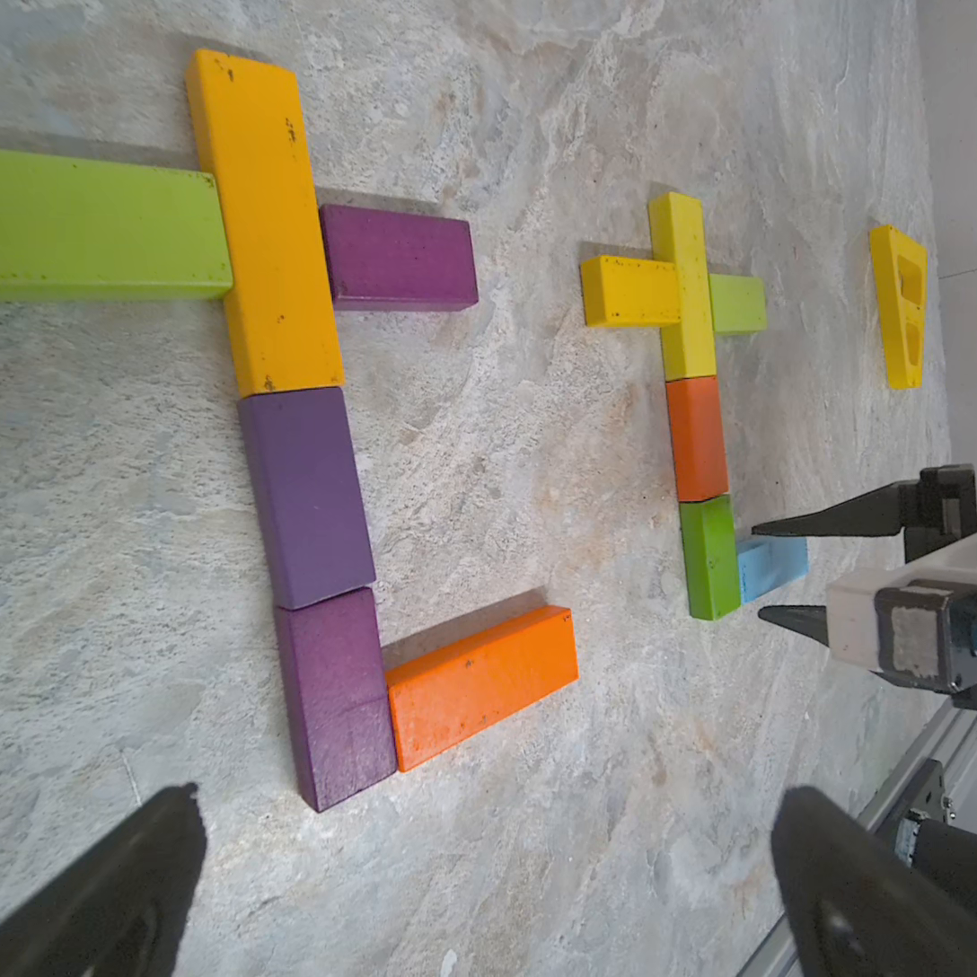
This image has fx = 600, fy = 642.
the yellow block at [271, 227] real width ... 0.027 m
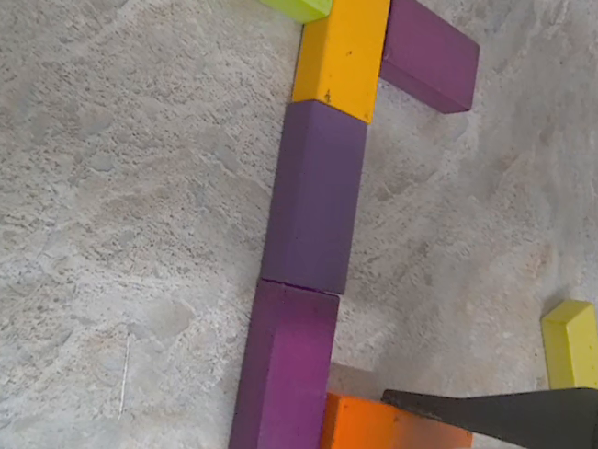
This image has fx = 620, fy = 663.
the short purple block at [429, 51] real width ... 0.032 m
